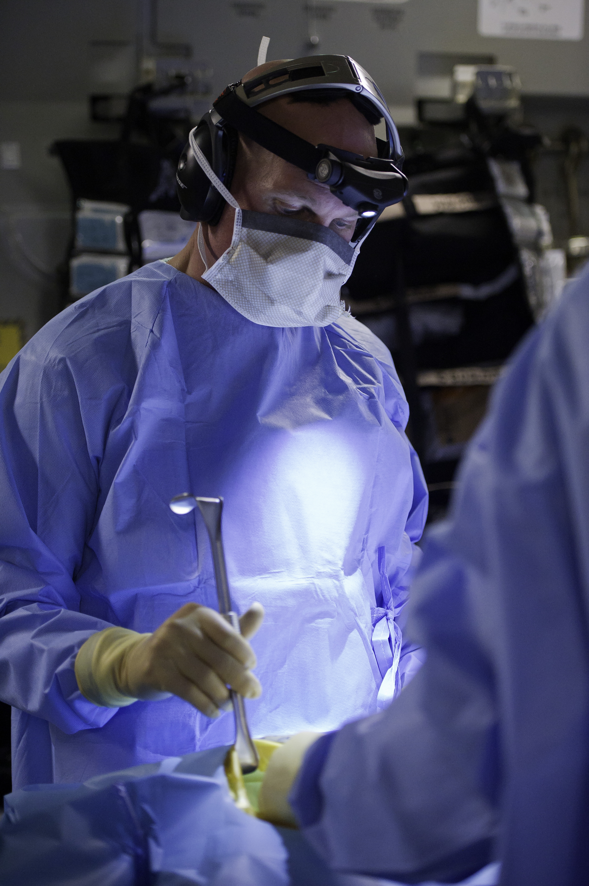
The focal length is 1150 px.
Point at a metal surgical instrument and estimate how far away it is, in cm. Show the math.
Position in the image: (226, 610)
Edge pixels: (202, 498), (250, 772)
Apparent span = √((250 - 202)² + (772 - 498)²) = 278 px
Real span ≈ 21.5 cm
Depth = focal length × real span / apparent span = 1150 × 21.5 / 278 = 88.9 cm
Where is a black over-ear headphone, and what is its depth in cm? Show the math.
Position in the image: (197, 178)
Edge pixels: (194, 220), (218, 114)
Apparent span = √((218 - 194)² + (220 - 114)²) = 109 px
Real span ≈ 10.5 cm
Depth = focal length × real span / apparent span = 1150 × 10.5 / 109 = 110.8 cm
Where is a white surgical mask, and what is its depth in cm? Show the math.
Position in the image: (279, 266)
Edge pixels: (190, 145), (343, 312)
Apparent span = √((343 - 190)² + (312 - 145)²) = 226 px
Real span ≈ 21.7 cm
Depth = focal length × real span / apparent span = 1150 × 21.7 / 226 = 110.4 cm
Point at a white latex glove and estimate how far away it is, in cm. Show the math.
Position in the image: (173, 660)
Edge pixels: (75, 671), (252, 651)
Apparent span = √((252 - 75)² + (671 - 651)²) = 178 px
Real span ≈ 13.7 cm
Depth = focal length × real span / apparent span = 1150 × 13.7 / 178 = 88.5 cm
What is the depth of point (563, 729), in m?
0.632
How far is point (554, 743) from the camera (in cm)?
63.3
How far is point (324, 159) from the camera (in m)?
1.055
